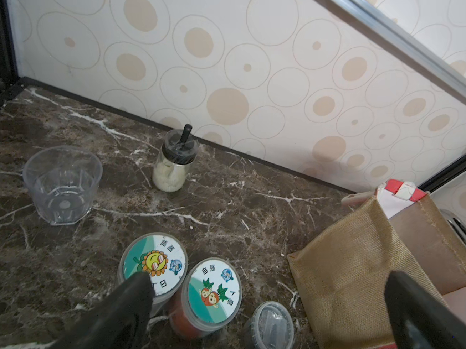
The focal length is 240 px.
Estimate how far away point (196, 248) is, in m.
0.44
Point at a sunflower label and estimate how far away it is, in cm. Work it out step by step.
Pixel: (155, 256)
Edge pixels: (130, 248), (183, 276)
Apparent size = √((183 − 130)² + (276 − 248)²) = 60 px
Physical size ≈ 7.6 cm
Distance from the camera = focal length × physical size ÷ apparent size = 240 × 7.6 ÷ 60 = 30.4 cm
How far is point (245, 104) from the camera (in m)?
0.61
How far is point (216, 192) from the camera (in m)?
0.54
